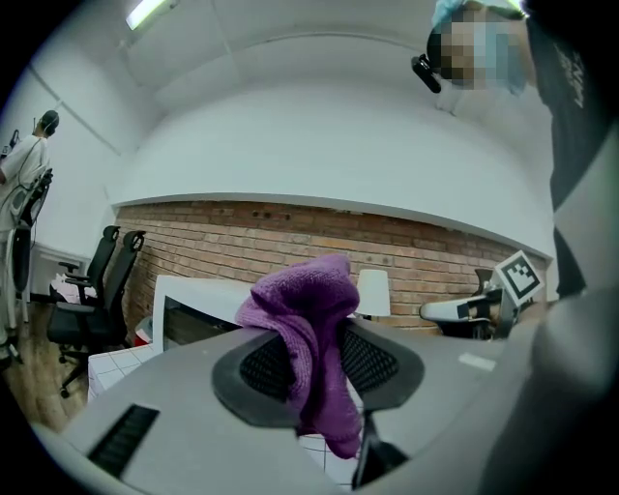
1. From the camera, how far is point <366, 153>?
Its depth is about 0.688 m.
2. Depth ordering question: the purple cloth seen at <307, 334> in front of point <238, 189> relative to the camera?
yes
3. What's the camera's distance to point <302, 365>?
About 0.084 m from the camera.
